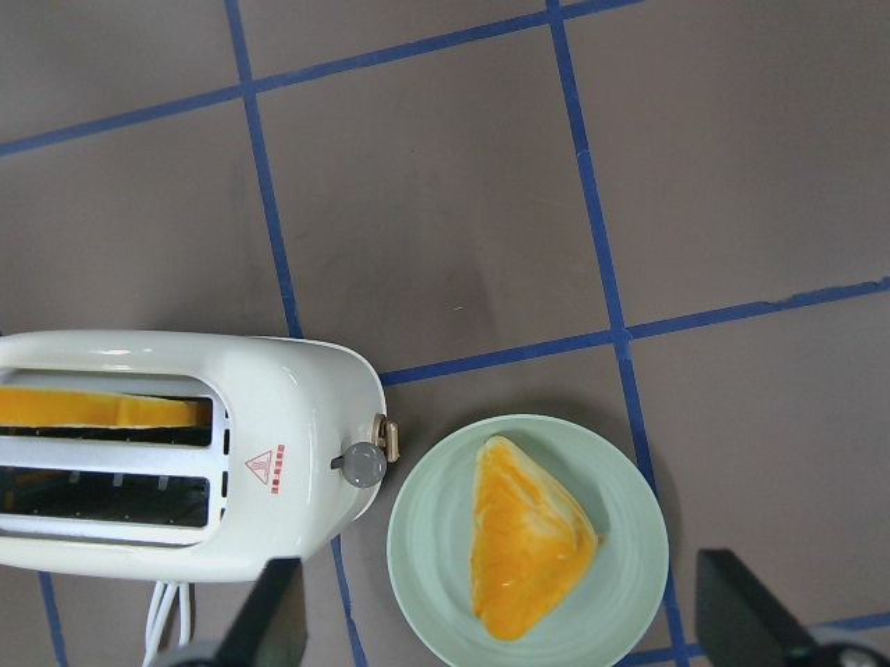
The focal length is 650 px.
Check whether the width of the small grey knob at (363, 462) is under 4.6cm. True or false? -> true
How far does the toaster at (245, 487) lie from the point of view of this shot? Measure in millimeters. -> 330mm
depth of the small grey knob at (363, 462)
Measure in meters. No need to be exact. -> 0.35m
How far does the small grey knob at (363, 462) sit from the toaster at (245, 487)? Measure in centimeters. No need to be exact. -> 6cm
